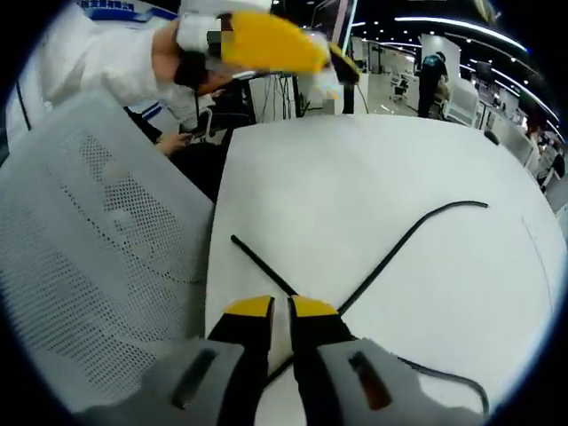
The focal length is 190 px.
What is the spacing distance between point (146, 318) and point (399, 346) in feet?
0.74

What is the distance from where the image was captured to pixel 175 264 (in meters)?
0.17

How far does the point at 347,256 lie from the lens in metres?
0.17

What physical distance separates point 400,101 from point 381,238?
4.67 metres

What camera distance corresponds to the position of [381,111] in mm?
2541

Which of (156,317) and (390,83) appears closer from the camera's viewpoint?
(156,317)

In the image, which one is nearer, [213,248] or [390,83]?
[213,248]

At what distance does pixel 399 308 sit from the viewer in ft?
0.41

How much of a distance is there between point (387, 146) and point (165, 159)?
363 mm

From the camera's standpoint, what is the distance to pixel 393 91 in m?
3.10

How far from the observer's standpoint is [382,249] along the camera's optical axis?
0.549 ft

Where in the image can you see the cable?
(412, 232)

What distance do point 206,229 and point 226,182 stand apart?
0.08m

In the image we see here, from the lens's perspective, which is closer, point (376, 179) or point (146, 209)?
point (146, 209)

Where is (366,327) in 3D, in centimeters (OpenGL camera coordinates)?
(6.7, -9.1, -12.2)

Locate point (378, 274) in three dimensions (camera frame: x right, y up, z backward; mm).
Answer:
(86, -54, -149)

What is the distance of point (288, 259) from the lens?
0.18 metres

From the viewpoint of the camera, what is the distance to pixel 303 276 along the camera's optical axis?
16.2 centimetres

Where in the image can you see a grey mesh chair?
(98, 240)
